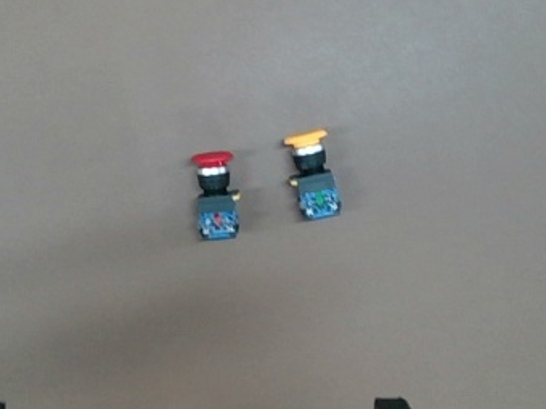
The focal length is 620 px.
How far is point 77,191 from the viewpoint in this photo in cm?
58.2

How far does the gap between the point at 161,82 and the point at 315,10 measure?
156 millimetres

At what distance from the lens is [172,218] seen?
0.586 m

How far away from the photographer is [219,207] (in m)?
0.557

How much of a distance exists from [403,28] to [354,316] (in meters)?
0.272

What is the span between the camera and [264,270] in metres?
0.593

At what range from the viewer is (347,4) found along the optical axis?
0.562 m

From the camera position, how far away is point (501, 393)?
609mm

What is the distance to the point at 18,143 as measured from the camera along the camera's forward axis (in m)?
0.577

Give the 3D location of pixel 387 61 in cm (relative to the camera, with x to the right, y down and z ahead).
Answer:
(10.4, -13.0, 56.9)

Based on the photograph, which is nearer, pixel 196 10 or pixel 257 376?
pixel 196 10

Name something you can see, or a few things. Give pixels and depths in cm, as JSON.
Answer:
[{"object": "red-capped button", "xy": [214, 188], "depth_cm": 55.9}, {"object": "yellow-capped button", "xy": [312, 170], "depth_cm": 55.9}]

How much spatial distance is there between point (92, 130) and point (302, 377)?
0.310 m

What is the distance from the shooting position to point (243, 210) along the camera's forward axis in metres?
0.586

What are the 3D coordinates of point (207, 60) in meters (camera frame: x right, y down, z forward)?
(-0.061, -0.134, 0.568)

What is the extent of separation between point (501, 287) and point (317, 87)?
25.4cm

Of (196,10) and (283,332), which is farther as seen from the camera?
(283,332)
